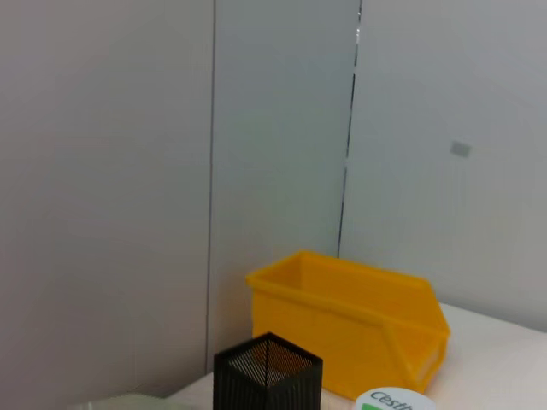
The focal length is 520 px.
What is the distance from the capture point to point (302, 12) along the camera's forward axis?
0.737 metres

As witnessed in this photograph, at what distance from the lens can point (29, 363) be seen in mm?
467

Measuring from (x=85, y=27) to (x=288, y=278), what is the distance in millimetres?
403

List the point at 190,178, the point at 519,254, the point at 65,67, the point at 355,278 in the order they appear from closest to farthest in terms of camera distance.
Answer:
the point at 65,67 → the point at 190,178 → the point at 355,278 → the point at 519,254

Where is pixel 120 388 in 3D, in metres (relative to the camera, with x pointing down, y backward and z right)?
(0.194, -0.561, -0.156)

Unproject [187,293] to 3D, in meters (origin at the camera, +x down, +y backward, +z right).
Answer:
(0.104, -0.627, -0.096)

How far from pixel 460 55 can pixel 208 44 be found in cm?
44.2

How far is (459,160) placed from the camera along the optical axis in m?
0.853

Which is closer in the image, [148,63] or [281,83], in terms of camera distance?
[148,63]

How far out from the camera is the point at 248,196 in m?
0.700

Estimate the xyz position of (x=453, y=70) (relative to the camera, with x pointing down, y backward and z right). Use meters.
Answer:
(-0.217, -0.832, 0.295)

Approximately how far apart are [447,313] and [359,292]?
0.771 feet

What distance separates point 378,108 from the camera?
2.983 ft

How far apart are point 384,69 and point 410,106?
0.257 feet

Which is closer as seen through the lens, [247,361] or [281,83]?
[247,361]

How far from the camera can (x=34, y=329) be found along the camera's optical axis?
0.466m

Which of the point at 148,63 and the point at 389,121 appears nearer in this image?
the point at 148,63

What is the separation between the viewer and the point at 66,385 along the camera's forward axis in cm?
50.4

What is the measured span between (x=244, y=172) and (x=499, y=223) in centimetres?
43.6

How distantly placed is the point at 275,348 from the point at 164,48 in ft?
1.051

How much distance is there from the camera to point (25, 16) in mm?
407

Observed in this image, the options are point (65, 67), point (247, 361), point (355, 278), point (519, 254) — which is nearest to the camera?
point (65, 67)

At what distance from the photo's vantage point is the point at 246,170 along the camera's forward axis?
688mm
